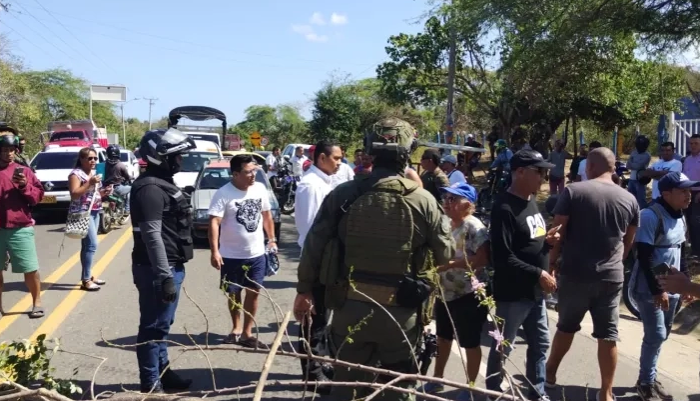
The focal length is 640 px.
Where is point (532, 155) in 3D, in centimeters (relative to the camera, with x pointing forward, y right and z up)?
(405, 115, 28)

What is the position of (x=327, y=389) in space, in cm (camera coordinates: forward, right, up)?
(450, -16, -131)

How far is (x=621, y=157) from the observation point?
91.4 feet

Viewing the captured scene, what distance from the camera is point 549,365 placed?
4856mm

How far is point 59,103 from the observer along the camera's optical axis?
172ft

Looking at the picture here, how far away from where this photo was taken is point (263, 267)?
18.2ft

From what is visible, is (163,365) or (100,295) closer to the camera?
(163,365)

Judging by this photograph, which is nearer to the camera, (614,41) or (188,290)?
(188,290)

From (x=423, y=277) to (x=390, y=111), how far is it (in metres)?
33.3

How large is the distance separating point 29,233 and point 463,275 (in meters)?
4.39

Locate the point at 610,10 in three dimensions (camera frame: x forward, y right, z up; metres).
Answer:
(10.74, 4.36, 3.18)

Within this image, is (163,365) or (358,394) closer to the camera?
(358,394)

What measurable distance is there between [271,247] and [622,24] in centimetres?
775

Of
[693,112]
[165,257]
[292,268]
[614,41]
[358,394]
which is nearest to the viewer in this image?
[358,394]

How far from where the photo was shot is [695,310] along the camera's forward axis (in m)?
7.08

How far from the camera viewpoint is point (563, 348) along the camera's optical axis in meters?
4.71

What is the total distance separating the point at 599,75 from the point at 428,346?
16.0 m

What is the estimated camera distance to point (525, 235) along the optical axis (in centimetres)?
407

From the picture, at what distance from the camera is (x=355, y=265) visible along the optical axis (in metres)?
3.17

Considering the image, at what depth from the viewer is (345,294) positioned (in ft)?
10.6

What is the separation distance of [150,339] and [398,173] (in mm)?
2117

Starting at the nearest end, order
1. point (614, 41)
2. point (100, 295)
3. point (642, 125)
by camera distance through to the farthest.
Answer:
point (100, 295) < point (614, 41) < point (642, 125)

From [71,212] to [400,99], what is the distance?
1560 centimetres
